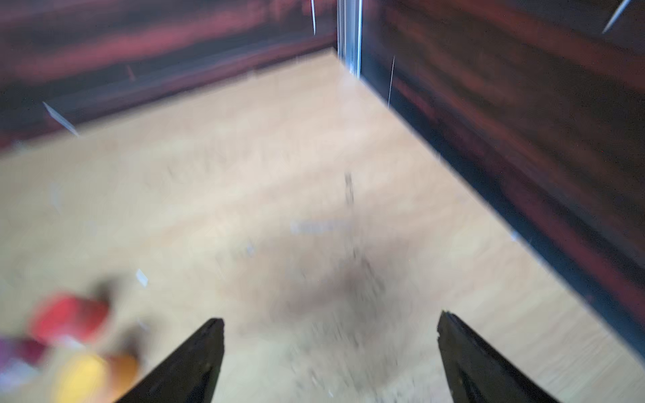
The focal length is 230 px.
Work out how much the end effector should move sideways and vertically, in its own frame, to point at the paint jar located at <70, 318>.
20.5 cm to the left, 7.1 cm down
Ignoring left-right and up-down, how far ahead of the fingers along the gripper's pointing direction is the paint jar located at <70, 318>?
about 5.7 cm
